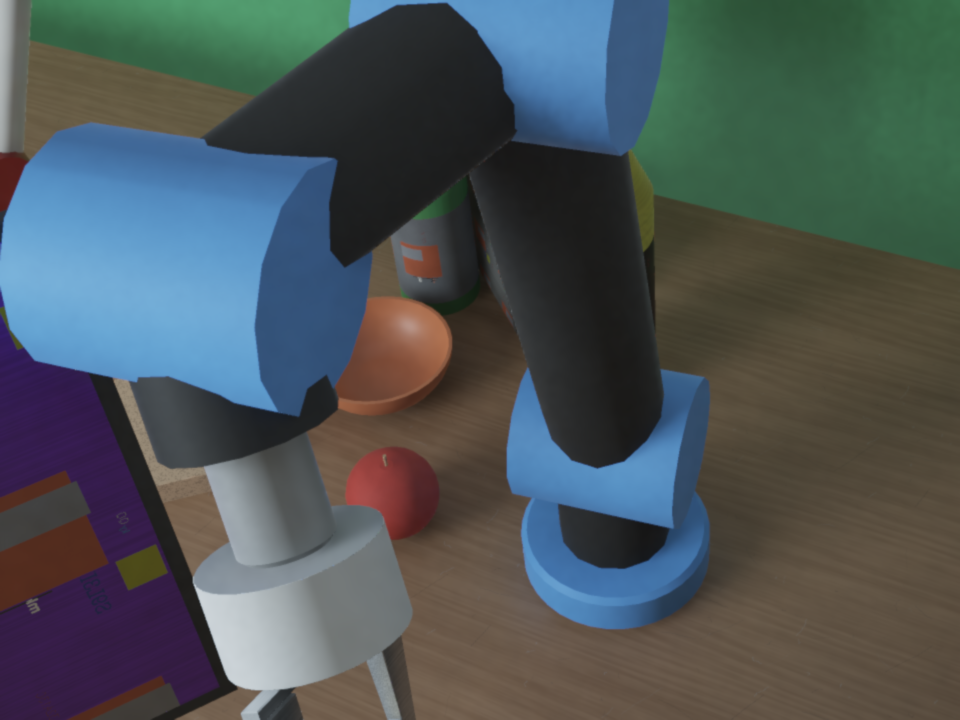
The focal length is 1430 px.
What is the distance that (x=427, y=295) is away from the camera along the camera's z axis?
120.2 centimetres

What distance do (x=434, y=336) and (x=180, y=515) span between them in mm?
249

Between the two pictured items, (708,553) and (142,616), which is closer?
(142,616)

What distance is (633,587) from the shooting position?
95.9 centimetres

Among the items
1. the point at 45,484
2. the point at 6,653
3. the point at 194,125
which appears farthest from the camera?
the point at 194,125

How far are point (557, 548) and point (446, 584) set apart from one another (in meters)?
0.09

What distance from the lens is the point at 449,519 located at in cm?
106.0

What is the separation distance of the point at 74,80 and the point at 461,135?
1.08 m

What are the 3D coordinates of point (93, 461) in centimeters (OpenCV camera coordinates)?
(-18.1, 4.7, 66.6)

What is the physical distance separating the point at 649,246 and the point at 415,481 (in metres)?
0.24

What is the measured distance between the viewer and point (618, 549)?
0.96 meters

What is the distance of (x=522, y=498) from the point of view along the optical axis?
1.07 meters

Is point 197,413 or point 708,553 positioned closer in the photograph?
point 197,413

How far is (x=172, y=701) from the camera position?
0.80m

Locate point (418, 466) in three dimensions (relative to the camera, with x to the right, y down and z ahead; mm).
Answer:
(-44, 77, 1025)

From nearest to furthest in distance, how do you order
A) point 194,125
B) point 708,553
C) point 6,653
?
point 6,653
point 708,553
point 194,125

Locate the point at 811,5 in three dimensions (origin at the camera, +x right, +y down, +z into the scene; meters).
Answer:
(0.300, -0.321, 1.290)

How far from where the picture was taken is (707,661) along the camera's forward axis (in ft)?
3.13

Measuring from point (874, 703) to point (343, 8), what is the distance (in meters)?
0.98

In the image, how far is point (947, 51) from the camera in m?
1.26

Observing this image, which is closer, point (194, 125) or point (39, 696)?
point (39, 696)

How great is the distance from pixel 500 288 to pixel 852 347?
0.954 ft

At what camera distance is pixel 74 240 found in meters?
0.52
